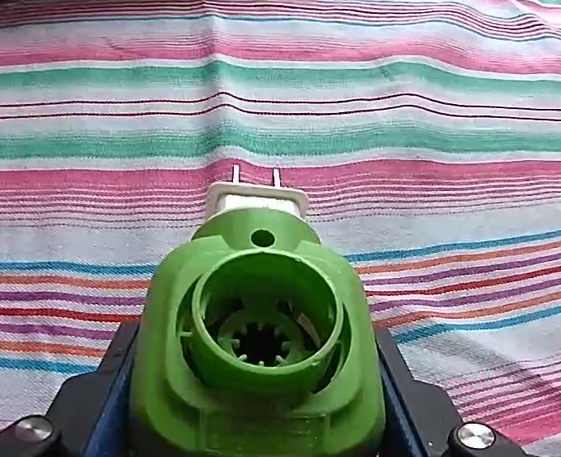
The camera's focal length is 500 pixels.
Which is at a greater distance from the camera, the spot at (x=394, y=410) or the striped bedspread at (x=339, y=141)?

striped bedspread at (x=339, y=141)

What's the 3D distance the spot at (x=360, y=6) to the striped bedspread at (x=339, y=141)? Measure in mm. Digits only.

132

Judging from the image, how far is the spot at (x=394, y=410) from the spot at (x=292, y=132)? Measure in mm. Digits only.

123

